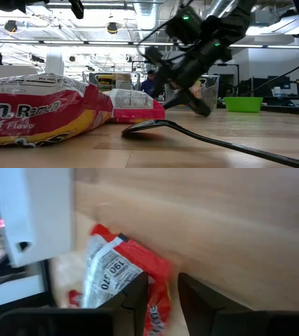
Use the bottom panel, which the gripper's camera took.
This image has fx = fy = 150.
Looking at the packet near (112, 277) and point (224, 263), what sits nearer the lens is point (224, 263).
The distance from the camera to point (115, 178) is 14.5 centimetres.
From the viewpoint of this photo, point (257, 297) is 7.9 centimetres away.
Of point (205, 234) and point (279, 226), the one with the larger depth is point (205, 234).
The distance of point (257, 297) from the packet near (112, 277) is about 9.2 centimetres.
The distance between the lens and point (197, 269) is 10.1 centimetres.
Point (205, 274) is at a depth of 9.7 centimetres.
